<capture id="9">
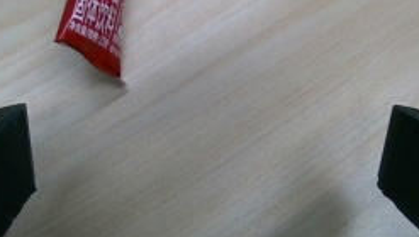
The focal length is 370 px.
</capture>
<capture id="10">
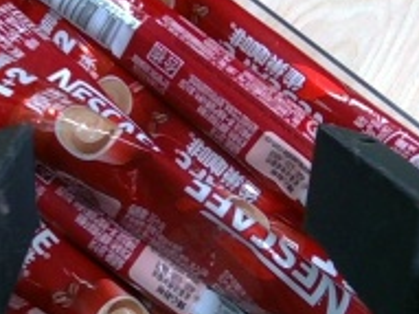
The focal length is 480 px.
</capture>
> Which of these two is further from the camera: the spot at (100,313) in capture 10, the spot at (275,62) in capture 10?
the spot at (275,62) in capture 10
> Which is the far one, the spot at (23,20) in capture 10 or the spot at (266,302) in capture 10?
the spot at (23,20) in capture 10
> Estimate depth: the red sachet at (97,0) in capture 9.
10.5 cm
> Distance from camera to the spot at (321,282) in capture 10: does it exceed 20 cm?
nope
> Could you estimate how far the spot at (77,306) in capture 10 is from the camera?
10.4 cm
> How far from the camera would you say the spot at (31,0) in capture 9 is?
12.2 cm
